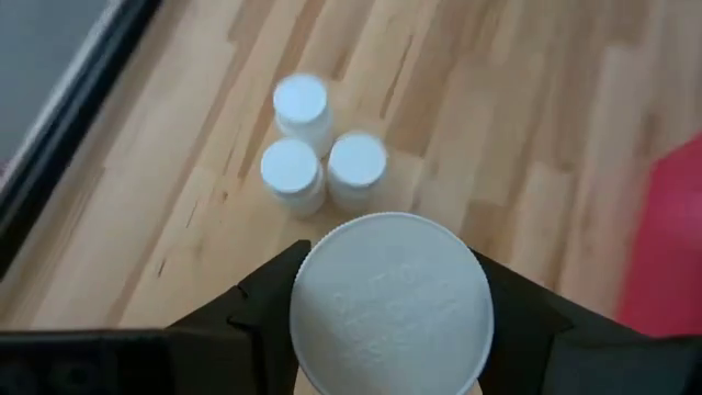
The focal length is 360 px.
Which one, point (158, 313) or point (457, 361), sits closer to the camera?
point (457, 361)

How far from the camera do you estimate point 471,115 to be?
316 millimetres

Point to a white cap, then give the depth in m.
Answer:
(391,302), 0.080 m

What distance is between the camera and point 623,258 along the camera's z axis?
289mm

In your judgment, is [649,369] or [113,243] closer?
[649,369]

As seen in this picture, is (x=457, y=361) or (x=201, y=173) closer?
(x=457, y=361)

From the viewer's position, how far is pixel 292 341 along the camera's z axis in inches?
3.36

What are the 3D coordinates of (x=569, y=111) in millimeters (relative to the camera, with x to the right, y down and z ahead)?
(197, -81, 321)

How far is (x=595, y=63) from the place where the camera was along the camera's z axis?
33.5cm

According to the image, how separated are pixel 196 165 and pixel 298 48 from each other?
14.0cm

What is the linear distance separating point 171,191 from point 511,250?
0.924 feet

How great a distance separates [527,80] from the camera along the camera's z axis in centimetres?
32.7

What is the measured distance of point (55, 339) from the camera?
1.37 inches

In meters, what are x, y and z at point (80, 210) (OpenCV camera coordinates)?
(-0.219, 0.008, 0.282)

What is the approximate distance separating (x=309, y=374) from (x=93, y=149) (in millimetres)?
312

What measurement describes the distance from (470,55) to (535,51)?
65 mm

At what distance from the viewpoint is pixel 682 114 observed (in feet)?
1.064

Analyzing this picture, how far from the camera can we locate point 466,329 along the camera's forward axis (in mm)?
78
